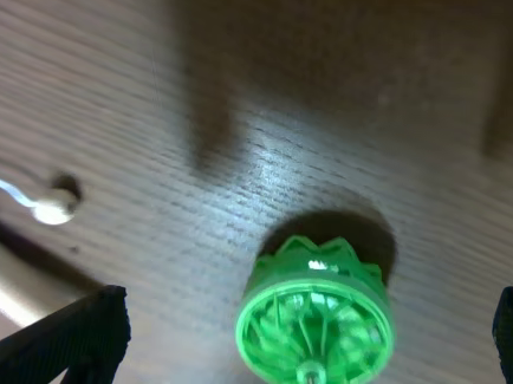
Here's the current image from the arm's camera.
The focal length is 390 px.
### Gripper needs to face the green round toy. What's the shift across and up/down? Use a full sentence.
You point straight at the green round toy after moving 0.2 in right and 0.8 in down.

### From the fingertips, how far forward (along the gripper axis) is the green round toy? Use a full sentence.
The fingertips would draw even with the green round toy after a forward move of 0.6 in.

